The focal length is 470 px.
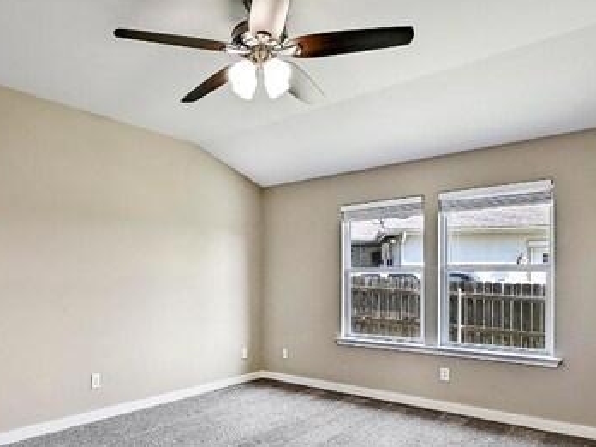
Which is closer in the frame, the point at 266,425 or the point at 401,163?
the point at 266,425

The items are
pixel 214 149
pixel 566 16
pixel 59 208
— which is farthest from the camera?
pixel 214 149

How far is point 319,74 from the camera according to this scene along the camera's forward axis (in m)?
3.72

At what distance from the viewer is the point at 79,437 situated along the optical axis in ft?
11.3

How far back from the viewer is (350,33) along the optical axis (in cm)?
231

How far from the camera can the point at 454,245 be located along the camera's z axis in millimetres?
4960

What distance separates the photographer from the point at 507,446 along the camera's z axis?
12.3 ft

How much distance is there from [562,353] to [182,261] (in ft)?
11.7

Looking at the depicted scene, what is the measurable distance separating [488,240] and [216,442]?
3.10 metres

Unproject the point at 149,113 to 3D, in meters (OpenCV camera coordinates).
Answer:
(-1.37, -0.99, 4.30)

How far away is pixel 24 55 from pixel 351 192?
3.51m

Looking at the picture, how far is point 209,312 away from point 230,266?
0.65m

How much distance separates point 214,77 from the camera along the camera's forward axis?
2804mm

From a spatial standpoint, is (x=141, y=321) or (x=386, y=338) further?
(x=386, y=338)

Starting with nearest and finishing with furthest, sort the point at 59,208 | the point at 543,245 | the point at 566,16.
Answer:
the point at 566,16, the point at 59,208, the point at 543,245

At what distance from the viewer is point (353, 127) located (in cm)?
466

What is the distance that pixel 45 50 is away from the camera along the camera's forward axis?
3.10 metres

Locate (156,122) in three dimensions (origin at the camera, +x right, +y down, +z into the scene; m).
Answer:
(-1.38, -0.96, 4.53)

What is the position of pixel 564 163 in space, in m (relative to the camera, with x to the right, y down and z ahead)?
(2.16, -0.46, 4.39)

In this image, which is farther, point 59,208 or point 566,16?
point 59,208

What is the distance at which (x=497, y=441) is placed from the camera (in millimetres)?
3857

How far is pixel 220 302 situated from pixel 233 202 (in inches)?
48.1

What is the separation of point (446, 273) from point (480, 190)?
32.6 inches
